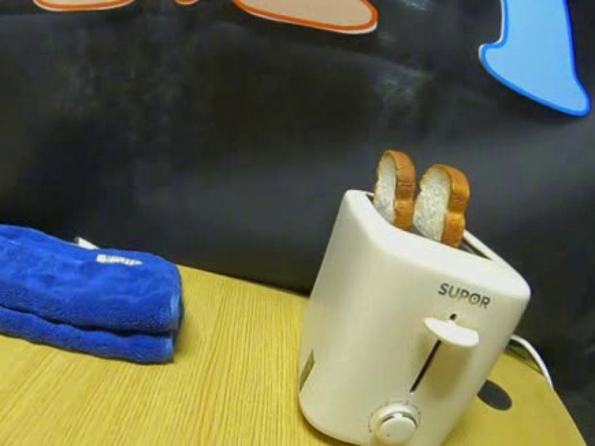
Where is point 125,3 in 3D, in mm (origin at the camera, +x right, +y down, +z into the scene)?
(-156, -291, 415)

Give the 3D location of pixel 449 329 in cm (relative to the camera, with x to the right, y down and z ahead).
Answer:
(9.4, 6.3, 24.6)

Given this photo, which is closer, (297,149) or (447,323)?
(447,323)

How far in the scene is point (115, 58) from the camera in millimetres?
449

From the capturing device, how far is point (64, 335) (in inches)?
11.78

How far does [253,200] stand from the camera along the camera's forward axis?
505mm

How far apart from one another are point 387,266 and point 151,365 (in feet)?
0.67

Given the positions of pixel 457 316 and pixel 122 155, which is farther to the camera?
pixel 122 155

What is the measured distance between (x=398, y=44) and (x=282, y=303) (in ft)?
1.20

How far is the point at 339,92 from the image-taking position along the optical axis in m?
0.47

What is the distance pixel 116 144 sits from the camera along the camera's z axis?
1.586 feet

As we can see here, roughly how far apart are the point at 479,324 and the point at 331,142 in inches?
11.63

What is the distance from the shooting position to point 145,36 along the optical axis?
44.2cm

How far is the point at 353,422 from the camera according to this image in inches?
10.72

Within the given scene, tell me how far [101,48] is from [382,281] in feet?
1.36

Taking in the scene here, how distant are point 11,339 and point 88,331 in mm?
69

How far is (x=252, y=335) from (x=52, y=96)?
1.288ft

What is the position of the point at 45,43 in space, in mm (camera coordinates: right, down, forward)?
(-267, -267, 432)

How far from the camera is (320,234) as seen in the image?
20.23 inches

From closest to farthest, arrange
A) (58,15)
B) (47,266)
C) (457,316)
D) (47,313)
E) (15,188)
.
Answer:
1. (457,316)
2. (47,313)
3. (47,266)
4. (58,15)
5. (15,188)

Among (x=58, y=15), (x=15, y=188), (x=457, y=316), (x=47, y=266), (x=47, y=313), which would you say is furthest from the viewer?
(x=15, y=188)

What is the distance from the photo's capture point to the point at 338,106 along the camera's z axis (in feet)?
1.56

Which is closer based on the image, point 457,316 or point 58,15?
point 457,316
